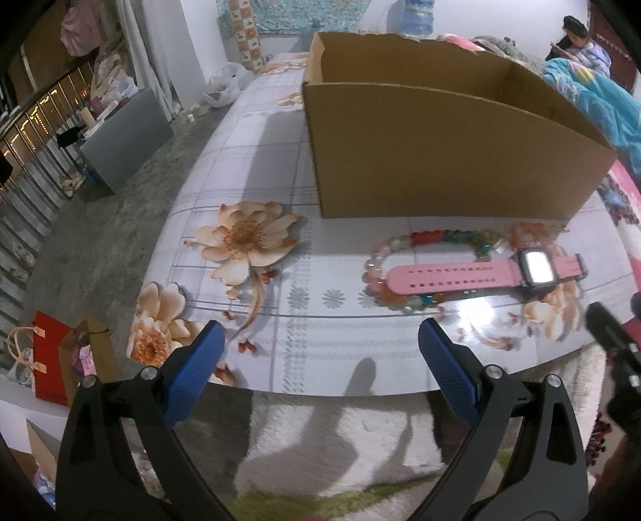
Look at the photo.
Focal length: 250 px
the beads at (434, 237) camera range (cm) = 18
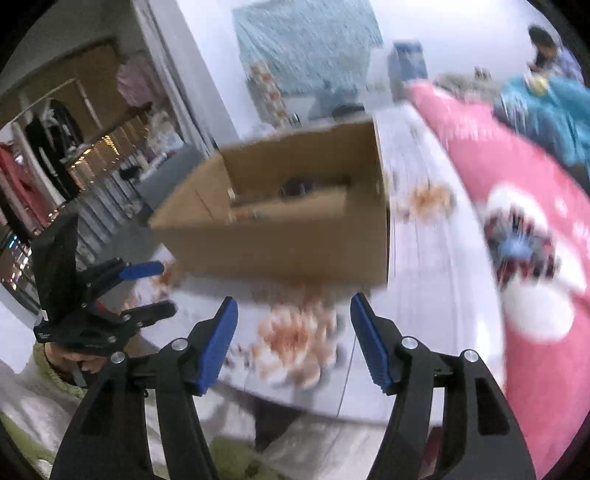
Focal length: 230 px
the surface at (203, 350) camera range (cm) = 7
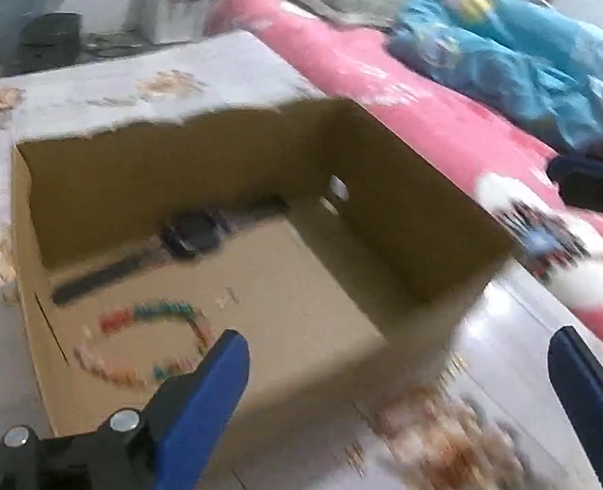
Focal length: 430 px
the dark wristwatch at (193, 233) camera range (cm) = 36
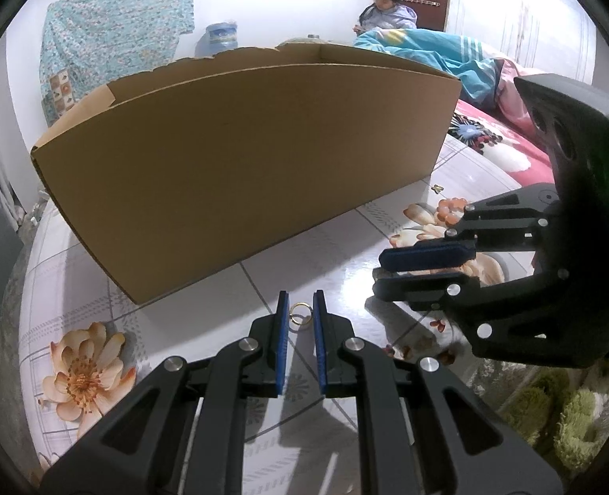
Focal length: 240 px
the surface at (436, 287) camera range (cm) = 11
